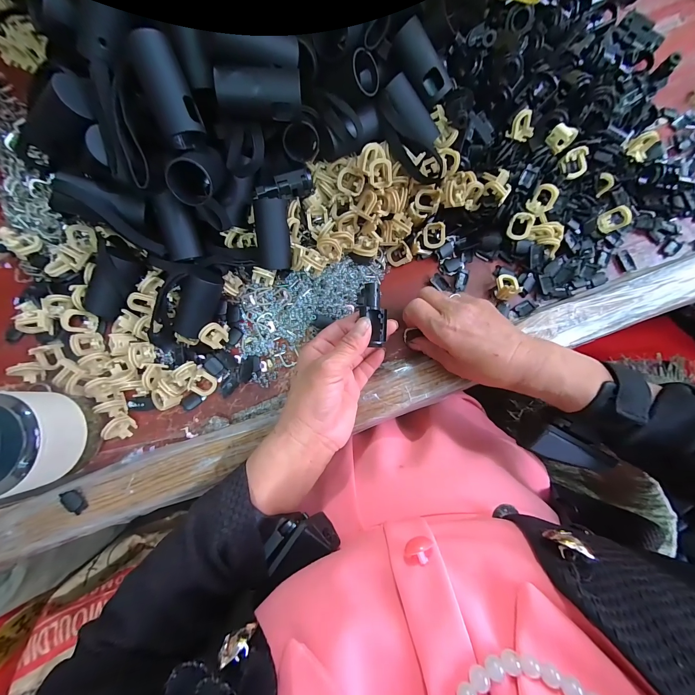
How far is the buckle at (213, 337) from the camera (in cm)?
29.2
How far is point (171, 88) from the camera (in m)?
0.205
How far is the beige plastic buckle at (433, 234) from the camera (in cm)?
30.4
